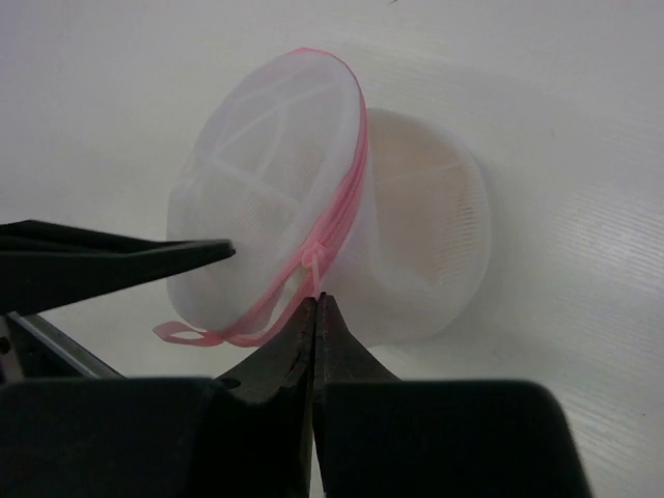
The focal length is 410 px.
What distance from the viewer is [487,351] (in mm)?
287

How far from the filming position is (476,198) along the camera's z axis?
0.283 m

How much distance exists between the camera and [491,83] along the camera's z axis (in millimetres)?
283

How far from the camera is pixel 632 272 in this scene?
25.1 centimetres

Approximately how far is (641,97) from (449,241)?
0.472 ft

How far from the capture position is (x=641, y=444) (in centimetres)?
25.1

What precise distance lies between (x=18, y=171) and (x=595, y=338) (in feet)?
2.089

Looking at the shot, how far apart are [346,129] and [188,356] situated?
0.317 metres

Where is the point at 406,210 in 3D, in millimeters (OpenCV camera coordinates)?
(53, -31, 302)

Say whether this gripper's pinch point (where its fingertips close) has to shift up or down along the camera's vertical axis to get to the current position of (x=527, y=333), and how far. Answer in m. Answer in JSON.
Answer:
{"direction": "down", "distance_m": 0.036}

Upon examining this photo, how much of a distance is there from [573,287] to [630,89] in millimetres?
127

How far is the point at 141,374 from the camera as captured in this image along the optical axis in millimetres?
423

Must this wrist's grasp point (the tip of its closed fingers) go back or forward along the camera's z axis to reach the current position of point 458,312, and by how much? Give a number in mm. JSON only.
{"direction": "forward", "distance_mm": 143}

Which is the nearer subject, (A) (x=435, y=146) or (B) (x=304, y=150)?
(B) (x=304, y=150)

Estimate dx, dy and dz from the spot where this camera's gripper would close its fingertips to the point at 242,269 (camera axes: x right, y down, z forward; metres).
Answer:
(-0.032, -0.012, 0.016)

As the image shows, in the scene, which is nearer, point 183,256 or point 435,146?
point 183,256

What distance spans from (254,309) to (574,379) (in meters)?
0.224

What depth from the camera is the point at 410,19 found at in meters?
0.305

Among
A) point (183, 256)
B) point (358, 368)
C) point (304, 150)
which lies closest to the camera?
point (358, 368)

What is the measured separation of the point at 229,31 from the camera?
373 mm

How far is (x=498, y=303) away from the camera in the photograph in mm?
283

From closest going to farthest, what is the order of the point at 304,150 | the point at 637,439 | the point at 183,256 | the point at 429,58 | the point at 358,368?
the point at 358,368
the point at 183,256
the point at 304,150
the point at 637,439
the point at 429,58

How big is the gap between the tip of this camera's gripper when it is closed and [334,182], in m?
0.046

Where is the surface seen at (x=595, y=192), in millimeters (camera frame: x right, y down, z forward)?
(166, -38, 259)

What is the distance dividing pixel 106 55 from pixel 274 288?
430 millimetres

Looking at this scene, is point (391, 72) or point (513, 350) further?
point (391, 72)

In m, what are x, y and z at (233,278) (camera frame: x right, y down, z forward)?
(-0.041, 0.011, 0.167)
